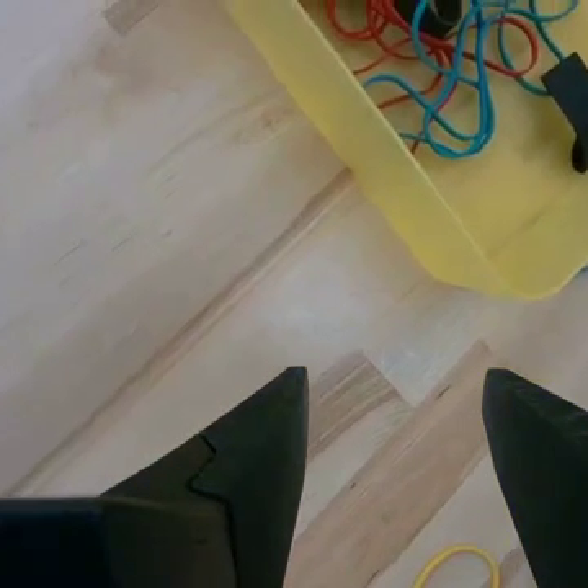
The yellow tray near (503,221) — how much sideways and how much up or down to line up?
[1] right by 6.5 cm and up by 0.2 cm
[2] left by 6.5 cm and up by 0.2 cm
1
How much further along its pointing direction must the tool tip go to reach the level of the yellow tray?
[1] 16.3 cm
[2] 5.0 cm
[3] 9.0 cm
1
